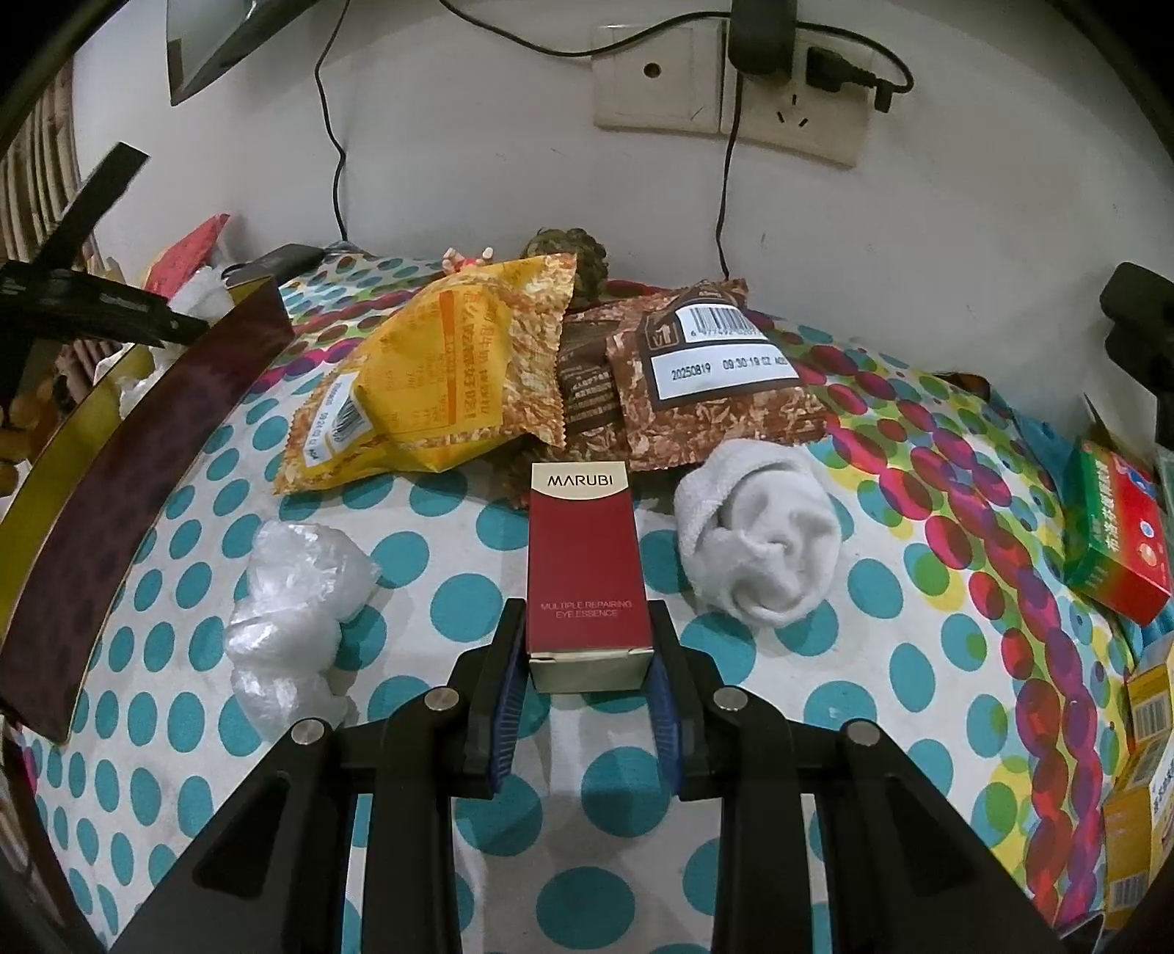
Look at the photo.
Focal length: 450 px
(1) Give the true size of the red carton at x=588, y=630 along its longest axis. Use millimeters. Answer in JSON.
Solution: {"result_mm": 64}
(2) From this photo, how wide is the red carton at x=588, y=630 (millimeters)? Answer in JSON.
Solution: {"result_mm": 28}
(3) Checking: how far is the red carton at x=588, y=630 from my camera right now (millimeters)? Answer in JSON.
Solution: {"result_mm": 99}
